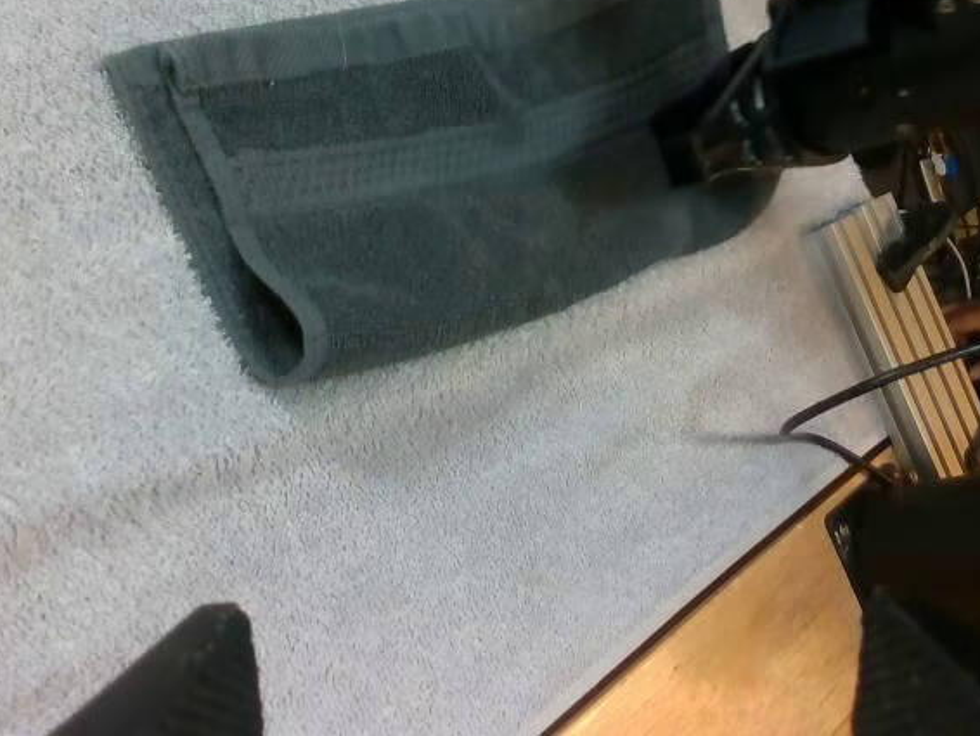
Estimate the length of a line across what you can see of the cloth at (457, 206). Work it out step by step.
Actual span: about 14.3 cm
Edge pixels: (416, 1), (483, 334)
Span in the image = sqrt((483 - 416)^2 + (334 - 1)^2) = 340 px
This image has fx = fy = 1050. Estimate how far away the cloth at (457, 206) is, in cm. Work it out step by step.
Distance from the camera = focal length * actual span / span in the image = 1050 * 14.3 / 340 = 44.2 cm
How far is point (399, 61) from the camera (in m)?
0.42
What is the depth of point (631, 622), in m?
0.43
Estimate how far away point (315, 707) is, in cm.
34.1
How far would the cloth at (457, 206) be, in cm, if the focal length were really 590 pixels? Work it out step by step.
Distance from the camera = focal length * actual span / span in the image = 590 * 14.3 / 340 = 24.8 cm
